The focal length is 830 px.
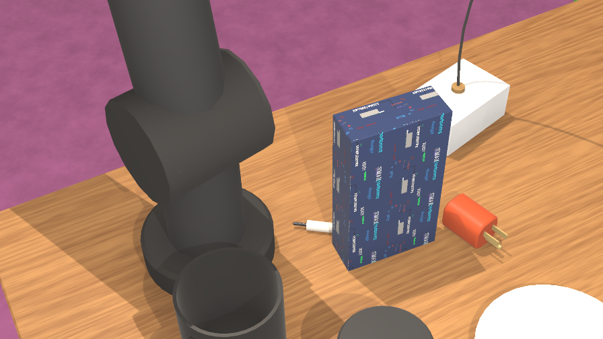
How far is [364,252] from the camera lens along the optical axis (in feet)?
2.572

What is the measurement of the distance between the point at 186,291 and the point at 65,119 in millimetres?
1566

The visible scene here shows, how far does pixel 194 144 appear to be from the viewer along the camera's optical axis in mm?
649

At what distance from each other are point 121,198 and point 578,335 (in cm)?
47.1

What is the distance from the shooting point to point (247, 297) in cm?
73.9

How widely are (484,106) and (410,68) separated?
14.2cm

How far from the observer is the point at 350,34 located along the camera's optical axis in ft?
7.824

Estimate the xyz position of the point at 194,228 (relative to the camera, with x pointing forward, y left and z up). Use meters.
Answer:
(0.736, 0.095, -0.052)

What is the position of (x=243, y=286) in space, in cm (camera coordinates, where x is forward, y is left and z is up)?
(72.8, 5.1, -10.3)

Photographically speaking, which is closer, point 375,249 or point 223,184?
point 223,184

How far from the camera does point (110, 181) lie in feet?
2.914

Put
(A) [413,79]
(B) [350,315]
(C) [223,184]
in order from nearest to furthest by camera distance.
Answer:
(C) [223,184] → (B) [350,315] → (A) [413,79]

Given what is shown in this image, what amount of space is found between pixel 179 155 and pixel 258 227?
0.172m

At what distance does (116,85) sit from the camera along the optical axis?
224.5cm

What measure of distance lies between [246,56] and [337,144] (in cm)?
165.0

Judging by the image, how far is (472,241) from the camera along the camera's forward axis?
80.0cm

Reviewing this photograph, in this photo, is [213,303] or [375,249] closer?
[213,303]

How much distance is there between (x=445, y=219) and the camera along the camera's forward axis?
0.817m

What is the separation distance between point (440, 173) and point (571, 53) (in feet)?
1.242

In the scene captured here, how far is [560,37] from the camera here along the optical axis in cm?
105.1

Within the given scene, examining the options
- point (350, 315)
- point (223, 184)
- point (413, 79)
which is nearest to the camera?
point (223, 184)

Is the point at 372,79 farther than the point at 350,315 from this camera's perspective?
Yes

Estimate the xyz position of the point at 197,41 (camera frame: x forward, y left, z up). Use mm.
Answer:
(620, 78, 96)
